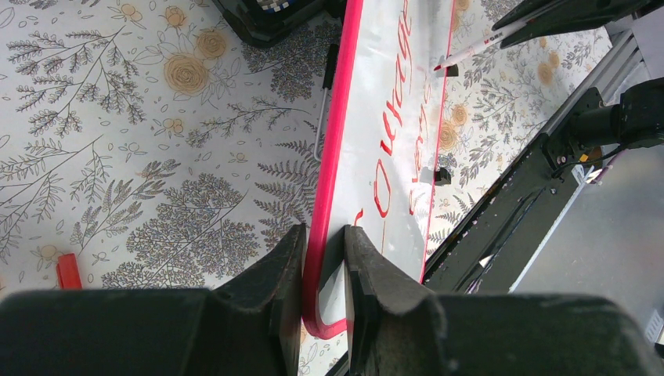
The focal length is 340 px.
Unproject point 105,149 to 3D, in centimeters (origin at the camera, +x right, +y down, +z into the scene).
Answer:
(-19.9, -3.7, 29.0)

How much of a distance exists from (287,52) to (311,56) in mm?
28

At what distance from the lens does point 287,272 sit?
91 millimetres

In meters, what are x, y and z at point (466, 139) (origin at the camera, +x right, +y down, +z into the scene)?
(0.189, -0.074, 0.478)

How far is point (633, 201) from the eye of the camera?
66.4 centimetres

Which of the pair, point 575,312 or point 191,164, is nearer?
point 575,312

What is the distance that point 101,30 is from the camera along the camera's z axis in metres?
0.29

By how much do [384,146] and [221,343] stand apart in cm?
16.1

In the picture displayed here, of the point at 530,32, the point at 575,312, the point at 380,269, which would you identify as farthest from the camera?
the point at 530,32

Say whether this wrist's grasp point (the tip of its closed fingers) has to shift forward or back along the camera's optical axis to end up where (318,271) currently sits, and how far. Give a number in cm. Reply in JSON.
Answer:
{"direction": "back", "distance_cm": 2.7}

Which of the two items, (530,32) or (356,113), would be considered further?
(530,32)

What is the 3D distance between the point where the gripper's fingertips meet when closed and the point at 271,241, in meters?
0.21

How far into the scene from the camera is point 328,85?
38.4 centimetres

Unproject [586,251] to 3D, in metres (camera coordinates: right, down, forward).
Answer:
(0.445, 0.106, 0.586)

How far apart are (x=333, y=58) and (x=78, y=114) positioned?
0.26 m

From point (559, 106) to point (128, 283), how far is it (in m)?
0.68

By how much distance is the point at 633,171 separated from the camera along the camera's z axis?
2.200 feet

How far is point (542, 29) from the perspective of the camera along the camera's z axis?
0.851ft

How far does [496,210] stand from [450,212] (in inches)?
3.58

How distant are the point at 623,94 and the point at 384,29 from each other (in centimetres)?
52.8

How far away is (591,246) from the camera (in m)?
0.59

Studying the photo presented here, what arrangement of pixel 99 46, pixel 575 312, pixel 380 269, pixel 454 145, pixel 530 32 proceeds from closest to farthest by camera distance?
pixel 575 312, pixel 380 269, pixel 530 32, pixel 99 46, pixel 454 145

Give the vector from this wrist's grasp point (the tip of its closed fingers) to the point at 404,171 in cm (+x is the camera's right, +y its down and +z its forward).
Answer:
(5.4, -3.4, 9.8)

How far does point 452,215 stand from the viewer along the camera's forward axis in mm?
459

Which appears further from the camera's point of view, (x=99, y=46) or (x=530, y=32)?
(x=99, y=46)

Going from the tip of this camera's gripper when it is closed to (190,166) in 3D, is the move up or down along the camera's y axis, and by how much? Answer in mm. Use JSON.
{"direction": "up", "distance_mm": 43}

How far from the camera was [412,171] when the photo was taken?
278mm
